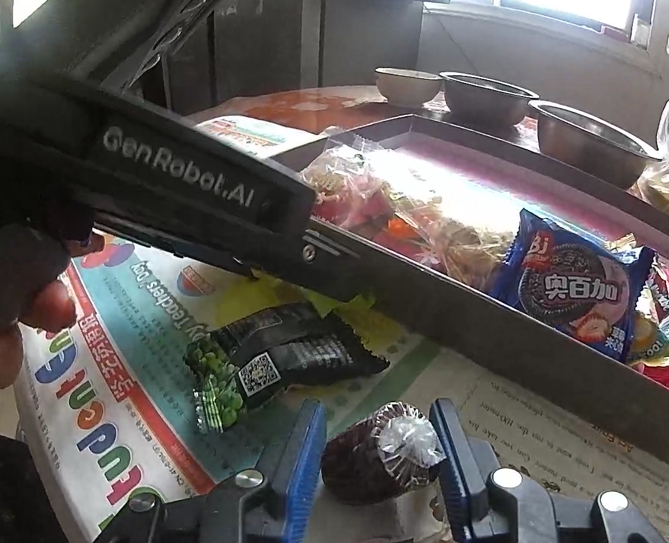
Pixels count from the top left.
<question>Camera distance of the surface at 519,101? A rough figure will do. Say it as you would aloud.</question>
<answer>forty-five centimetres</answer>
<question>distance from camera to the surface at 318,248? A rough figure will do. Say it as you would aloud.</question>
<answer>twelve centimetres</answer>
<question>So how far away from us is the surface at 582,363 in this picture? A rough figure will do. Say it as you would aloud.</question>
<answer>eleven centimetres</answer>
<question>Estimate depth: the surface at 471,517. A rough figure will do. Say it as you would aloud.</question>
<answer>six centimetres</answer>
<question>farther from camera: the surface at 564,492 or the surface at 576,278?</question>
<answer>the surface at 576,278</answer>
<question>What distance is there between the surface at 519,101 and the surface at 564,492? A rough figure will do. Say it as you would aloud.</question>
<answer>fifty-two centimetres</answer>
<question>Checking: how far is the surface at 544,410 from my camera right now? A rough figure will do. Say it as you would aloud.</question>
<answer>thirteen centimetres</answer>
